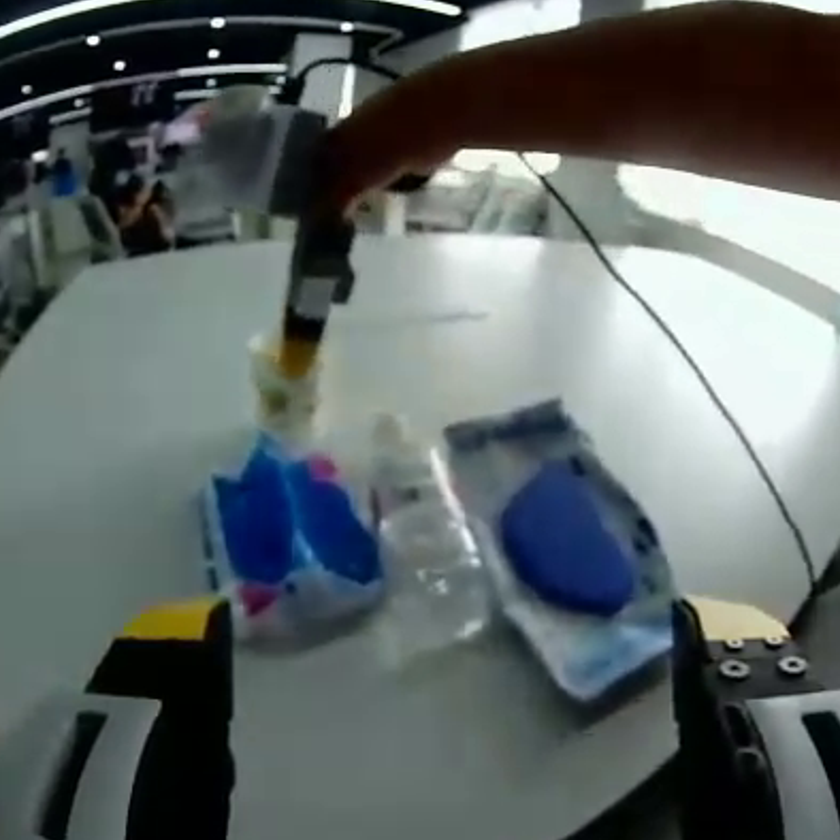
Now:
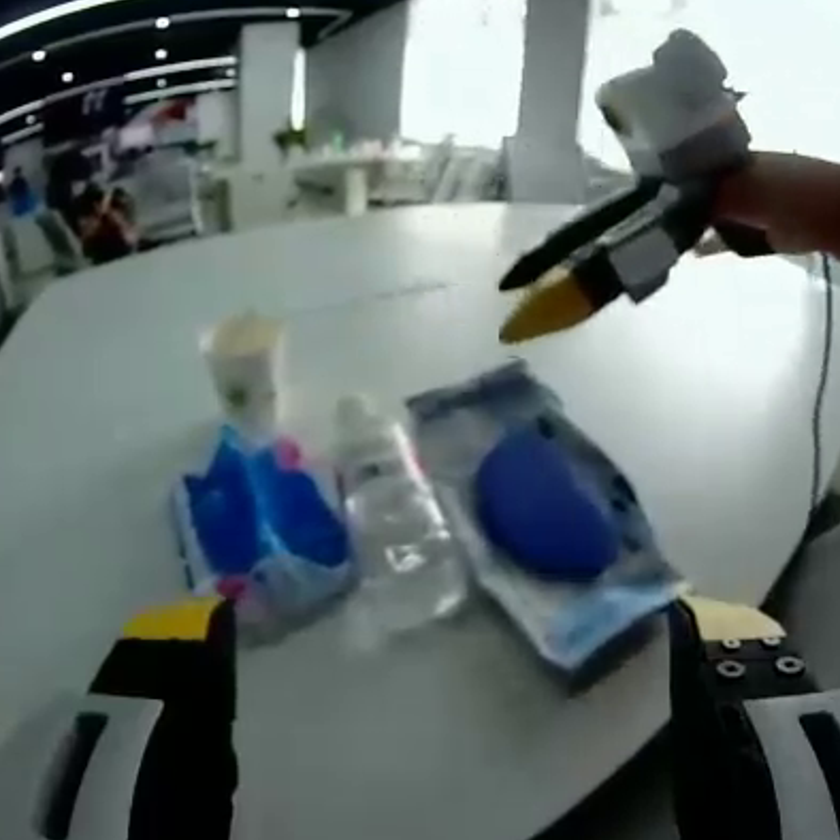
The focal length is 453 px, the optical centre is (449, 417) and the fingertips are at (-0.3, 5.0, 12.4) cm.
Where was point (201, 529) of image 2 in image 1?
[228, 534]
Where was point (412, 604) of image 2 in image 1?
[438, 626]
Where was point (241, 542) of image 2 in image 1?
[273, 551]
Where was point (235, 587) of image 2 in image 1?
[263, 595]
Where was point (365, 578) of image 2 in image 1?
[394, 598]
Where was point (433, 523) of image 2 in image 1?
[466, 550]
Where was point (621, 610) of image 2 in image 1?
[637, 648]
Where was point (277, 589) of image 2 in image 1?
[305, 601]
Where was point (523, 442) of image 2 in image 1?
[555, 478]
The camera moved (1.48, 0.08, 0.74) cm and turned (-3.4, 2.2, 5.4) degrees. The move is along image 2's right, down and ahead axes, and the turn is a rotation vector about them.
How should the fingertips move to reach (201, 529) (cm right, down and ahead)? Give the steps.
In image 1: (228, 534)
Lens distortion: too large to triangulate
Estimated depth ≈ 25.5 cm
Right of the camera ≈ -16.0 cm
Down from the camera ≈ 7.3 cm
Offset = (right, down, depth) − fingertips = (-16.0, 7.3, 25.5) − (-0.3, 5.0, 12.4) = (-15.7, 2.3, 13.1) cm
Between the fingers? no
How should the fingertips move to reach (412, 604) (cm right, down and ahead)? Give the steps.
In image 1: (438, 626)
Lens distortion: too large to triangulate
Estimated depth ≈ 23.1 cm
Right of the camera ≈ -2.0 cm
Down from the camera ≈ 10.2 cm
Offset = (right, down, depth) − fingertips = (-2.0, 10.2, 23.1) − (-0.3, 5.0, 12.4) = (-1.7, 5.2, 10.7) cm
Between the fingers? no
